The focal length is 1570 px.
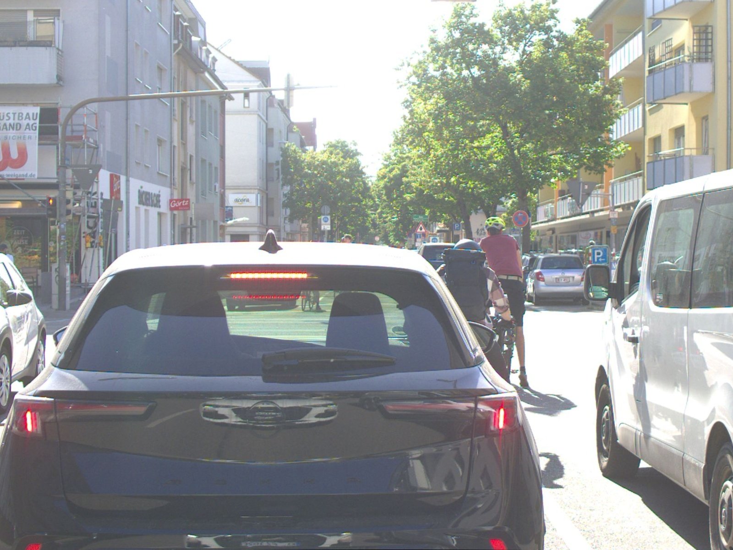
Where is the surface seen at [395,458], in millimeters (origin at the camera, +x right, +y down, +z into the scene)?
(85, 536, 4625)

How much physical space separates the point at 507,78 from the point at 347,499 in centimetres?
5038

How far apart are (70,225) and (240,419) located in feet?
133

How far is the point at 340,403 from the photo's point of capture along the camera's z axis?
15.3ft

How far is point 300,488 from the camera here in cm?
463

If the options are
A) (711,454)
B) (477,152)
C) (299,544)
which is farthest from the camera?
(477,152)

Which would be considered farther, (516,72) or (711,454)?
(516,72)

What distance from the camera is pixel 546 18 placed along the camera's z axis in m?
56.4

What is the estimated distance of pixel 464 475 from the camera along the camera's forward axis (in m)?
4.69

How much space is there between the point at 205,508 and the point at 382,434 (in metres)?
0.56

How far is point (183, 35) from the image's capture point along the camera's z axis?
6286 centimetres

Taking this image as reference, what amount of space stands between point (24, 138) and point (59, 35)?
8.77m

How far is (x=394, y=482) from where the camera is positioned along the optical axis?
467 centimetres

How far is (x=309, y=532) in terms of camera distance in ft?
14.9

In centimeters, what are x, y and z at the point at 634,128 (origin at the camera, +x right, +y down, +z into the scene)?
(1122, -610, 6554)

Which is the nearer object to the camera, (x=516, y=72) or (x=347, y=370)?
(x=347, y=370)

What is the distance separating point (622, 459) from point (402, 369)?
583 centimetres

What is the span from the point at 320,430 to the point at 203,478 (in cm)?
40

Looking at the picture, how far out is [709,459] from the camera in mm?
7603

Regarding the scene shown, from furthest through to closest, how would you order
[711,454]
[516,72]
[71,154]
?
[516,72] > [71,154] > [711,454]

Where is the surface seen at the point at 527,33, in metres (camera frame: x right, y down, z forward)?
(5.78, -8.58, 56.05)

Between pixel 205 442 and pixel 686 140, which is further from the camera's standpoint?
pixel 686 140

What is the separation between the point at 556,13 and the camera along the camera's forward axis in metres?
56.2
